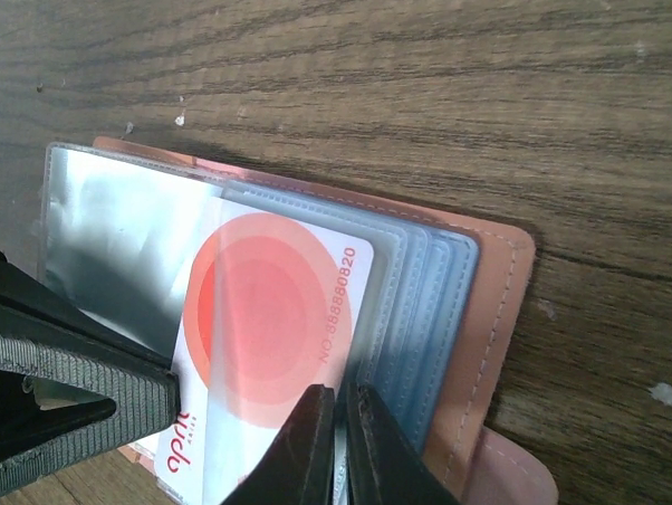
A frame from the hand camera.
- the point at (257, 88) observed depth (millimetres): 135
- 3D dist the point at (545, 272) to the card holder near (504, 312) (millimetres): 11
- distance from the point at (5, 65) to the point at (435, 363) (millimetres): 301
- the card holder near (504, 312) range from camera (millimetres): 90
